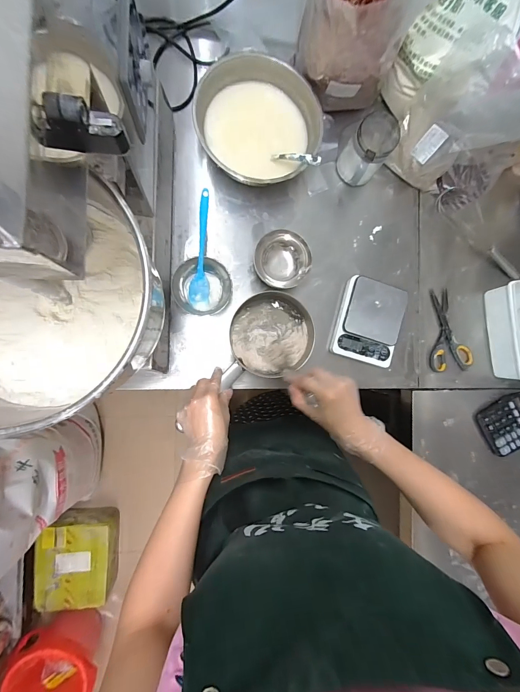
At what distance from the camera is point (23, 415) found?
351 millimetres

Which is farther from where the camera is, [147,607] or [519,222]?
[519,222]

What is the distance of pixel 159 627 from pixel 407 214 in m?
0.82

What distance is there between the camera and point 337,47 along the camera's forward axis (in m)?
0.48

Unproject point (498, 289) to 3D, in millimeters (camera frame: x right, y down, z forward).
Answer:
(528, -125, 665)

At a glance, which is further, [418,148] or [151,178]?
[418,148]

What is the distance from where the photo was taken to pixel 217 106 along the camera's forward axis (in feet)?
1.85

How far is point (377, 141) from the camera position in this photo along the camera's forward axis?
0.57 meters

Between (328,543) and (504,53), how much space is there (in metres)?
0.70

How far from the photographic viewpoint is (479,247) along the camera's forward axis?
0.69m

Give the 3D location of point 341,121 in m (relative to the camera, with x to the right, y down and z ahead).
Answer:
(0.176, -0.488, 0.652)

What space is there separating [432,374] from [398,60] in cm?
62.5

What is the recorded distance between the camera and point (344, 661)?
19.1 centimetres

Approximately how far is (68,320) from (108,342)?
6.0 centimetres

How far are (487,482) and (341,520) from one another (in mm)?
593

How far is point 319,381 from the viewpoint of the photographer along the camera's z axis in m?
0.44

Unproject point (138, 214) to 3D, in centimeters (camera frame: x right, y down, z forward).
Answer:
(-20.4, -21.9, 49.8)

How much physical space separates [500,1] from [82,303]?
2.565 ft

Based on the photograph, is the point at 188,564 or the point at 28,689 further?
the point at 28,689

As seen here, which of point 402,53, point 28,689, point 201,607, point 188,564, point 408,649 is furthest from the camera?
point 28,689

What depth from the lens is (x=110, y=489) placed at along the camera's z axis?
1275 mm

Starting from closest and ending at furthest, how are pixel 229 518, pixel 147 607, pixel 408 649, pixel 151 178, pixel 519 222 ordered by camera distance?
1. pixel 408 649
2. pixel 147 607
3. pixel 229 518
4. pixel 151 178
5. pixel 519 222

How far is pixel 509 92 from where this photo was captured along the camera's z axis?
1.546 ft
